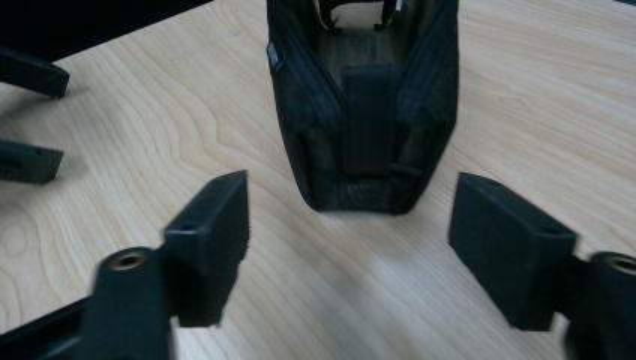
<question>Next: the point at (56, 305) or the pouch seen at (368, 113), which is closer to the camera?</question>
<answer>The pouch seen at (368, 113)</answer>
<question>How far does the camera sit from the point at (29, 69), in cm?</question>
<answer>23.4cm</answer>
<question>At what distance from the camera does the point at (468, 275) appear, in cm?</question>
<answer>14.6cm</answer>
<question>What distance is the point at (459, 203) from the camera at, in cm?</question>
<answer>9.6cm</answer>
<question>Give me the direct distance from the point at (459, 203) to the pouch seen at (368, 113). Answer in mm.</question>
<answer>43mm</answer>
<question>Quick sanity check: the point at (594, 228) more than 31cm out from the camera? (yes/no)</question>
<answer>No</answer>
